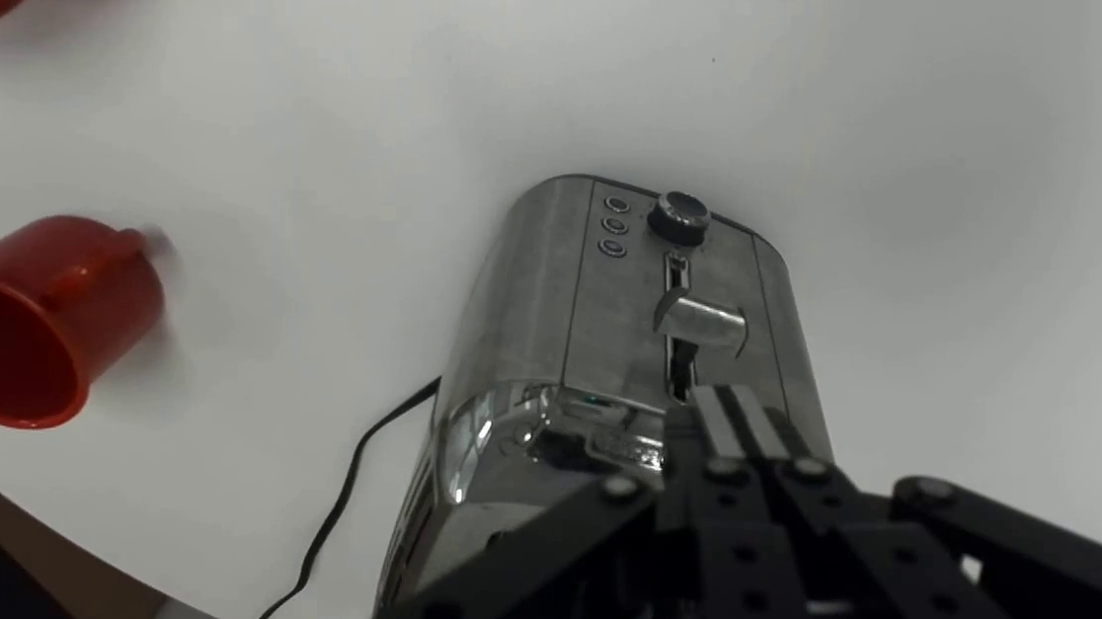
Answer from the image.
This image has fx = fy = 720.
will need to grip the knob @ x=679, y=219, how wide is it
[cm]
2.5

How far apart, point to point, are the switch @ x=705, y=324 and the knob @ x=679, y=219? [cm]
7.5

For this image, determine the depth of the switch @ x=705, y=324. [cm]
25.3

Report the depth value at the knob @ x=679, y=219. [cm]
31.1

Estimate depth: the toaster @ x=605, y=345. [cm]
24.7

